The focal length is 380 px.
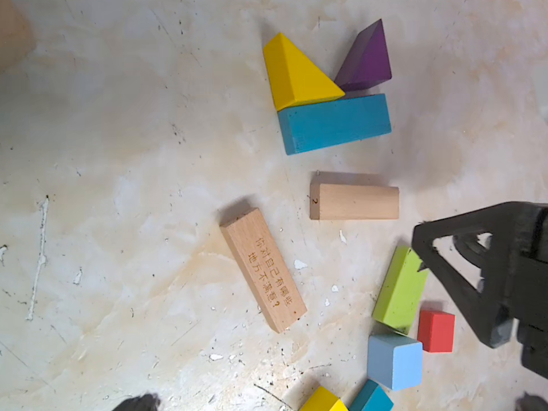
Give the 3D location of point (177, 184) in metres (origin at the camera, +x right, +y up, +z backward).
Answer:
(-0.056, 0.012, -0.242)

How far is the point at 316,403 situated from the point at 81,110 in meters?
0.227

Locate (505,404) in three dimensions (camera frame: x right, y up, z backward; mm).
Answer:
(246, -198, -375)

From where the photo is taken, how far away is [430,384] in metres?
0.329

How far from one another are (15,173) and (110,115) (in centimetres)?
5.2

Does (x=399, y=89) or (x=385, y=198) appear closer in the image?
(x=385, y=198)

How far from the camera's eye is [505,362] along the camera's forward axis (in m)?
0.377

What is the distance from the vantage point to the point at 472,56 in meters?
0.363

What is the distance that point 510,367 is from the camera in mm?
380

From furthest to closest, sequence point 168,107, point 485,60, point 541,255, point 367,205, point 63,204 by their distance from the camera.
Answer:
point 485,60 > point 367,205 > point 168,107 > point 63,204 > point 541,255

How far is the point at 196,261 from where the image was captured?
0.246 metres

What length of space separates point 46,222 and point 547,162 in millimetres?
494

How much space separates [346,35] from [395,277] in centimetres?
18.5

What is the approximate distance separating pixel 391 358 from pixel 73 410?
20.0cm

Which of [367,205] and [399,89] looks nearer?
[367,205]

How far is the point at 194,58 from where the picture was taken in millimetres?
247

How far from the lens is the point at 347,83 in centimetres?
27.0

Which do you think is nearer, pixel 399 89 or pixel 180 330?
pixel 180 330

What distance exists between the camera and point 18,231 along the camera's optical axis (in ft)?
0.688

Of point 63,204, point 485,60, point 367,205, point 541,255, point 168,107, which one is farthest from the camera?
point 485,60

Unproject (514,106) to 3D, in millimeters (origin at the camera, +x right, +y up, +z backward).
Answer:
(268, 104, -392)

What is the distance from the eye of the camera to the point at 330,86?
0.836ft

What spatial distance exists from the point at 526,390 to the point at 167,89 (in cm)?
45.6
